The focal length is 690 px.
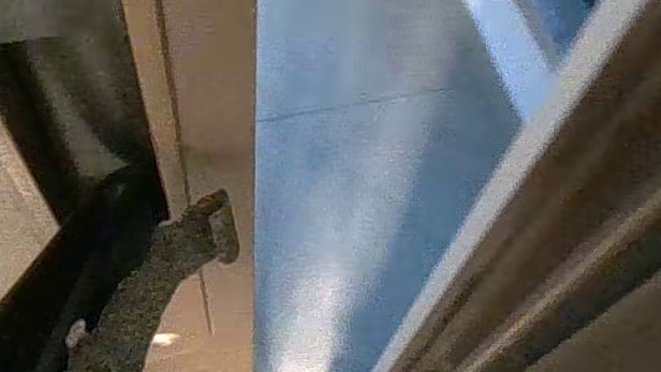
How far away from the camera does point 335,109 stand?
142.7cm

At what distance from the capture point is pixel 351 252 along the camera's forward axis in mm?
1298

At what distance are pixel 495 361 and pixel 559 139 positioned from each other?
0.556 ft

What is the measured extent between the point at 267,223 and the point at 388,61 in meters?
0.463

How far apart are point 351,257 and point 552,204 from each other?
1.021 m

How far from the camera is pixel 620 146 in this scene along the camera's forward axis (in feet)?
0.750

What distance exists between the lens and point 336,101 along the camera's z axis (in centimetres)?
143.6

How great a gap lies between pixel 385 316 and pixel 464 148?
0.405m

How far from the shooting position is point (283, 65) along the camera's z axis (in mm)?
1455

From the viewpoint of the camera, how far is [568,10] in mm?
1232

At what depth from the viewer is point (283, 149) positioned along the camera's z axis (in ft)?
4.507

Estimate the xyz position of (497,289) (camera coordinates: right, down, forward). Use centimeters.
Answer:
(8.9, 5.6, 36.1)

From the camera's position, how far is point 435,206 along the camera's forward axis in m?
1.361

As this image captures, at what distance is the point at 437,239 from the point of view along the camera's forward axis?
4.353ft

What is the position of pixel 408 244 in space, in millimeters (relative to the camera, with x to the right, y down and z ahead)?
(152, 114, 1319)

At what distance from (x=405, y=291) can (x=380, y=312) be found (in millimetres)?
63

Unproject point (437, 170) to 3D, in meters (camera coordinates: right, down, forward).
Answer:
(0.220, -0.031, 1.395)
